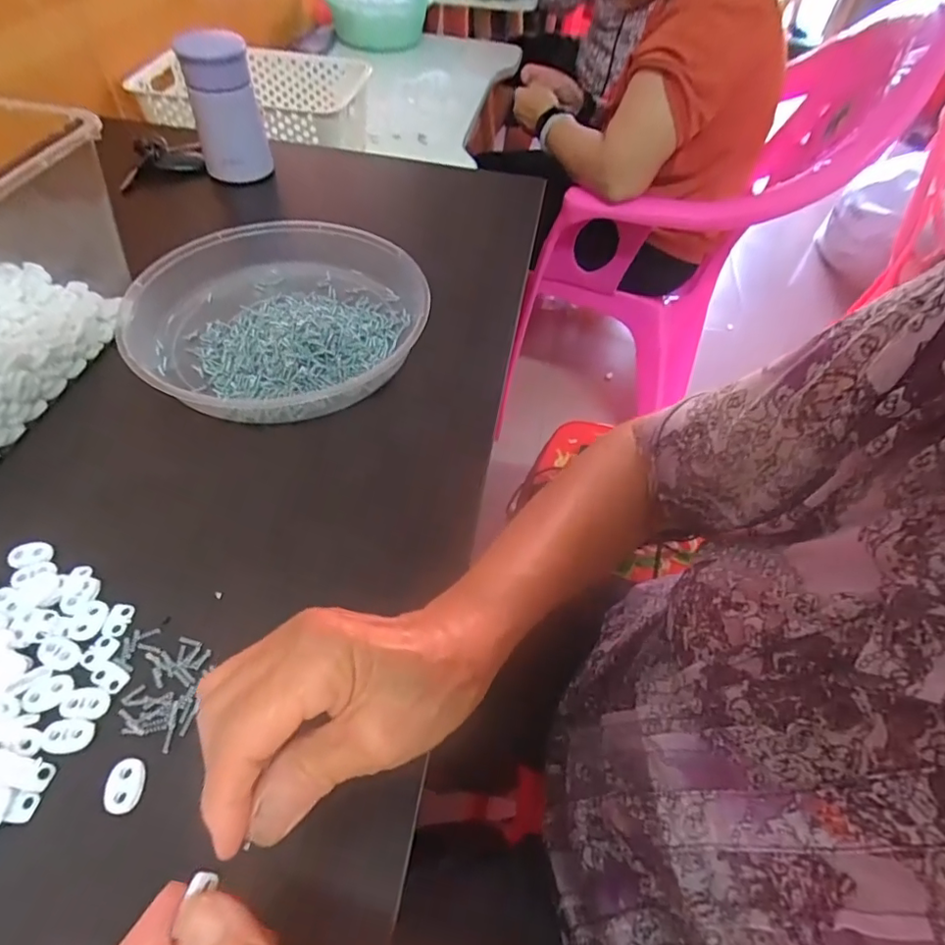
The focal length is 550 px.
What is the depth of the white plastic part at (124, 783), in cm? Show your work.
Endpoints: (131, 758), (117, 816)
True size ≈ 2.8 cm
Apparent size = √((131 − 117)² + (816 − 758)²) = 60 px
Depth = focal length × true size / apparent size = 550 × 2.8 / 60 = 25.7 cm
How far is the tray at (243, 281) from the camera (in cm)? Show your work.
Endpoints: (116, 323), (426, 321)
True size ≈ 25.6 cm
Apparent size = √((426 − 116)² + (323 − 321)²) = 310 px
Depth = focal length × true size / apparent size = 550 × 25.6 / 310 = 45.4 cm
